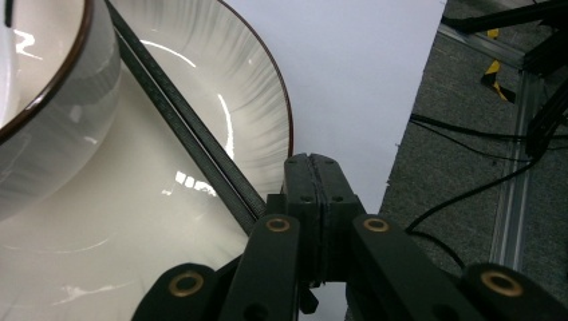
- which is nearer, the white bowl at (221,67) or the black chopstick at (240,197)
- The black chopstick
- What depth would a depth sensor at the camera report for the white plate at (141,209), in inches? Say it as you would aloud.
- Five inches
